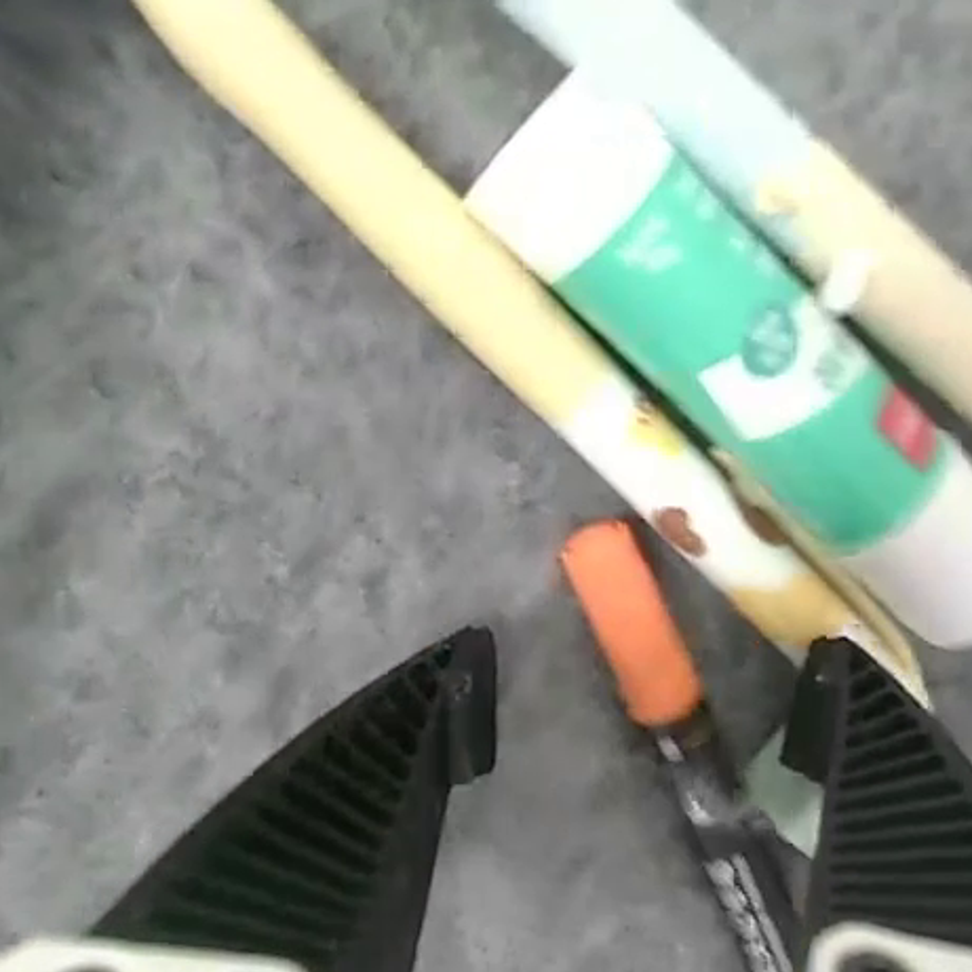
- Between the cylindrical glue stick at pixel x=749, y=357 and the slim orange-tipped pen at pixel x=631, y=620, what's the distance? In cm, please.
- 3.7 centimetres.
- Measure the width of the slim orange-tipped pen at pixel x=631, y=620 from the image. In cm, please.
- 1.0 centimetres.
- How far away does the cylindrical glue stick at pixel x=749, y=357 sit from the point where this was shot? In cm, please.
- 10.6 centimetres.
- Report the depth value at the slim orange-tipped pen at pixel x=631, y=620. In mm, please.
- 122 millimetres.
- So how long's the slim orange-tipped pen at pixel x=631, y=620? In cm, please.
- 2.9 centimetres.
